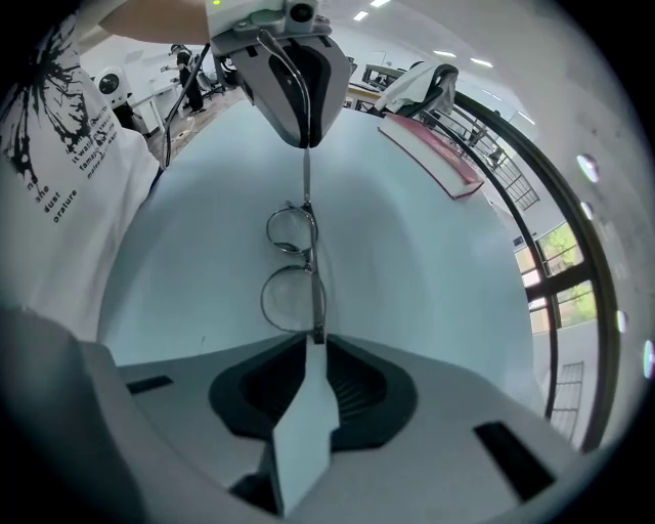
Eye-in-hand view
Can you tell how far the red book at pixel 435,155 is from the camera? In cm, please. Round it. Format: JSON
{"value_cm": 25}

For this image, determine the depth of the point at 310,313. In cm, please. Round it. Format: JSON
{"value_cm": 13}

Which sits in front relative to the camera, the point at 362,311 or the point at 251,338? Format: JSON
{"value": "point at 251,338"}

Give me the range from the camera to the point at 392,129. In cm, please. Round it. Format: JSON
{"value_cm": 30}

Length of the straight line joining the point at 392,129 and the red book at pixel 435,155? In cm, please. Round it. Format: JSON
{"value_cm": 13}

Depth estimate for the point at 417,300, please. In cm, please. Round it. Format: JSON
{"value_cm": 15}

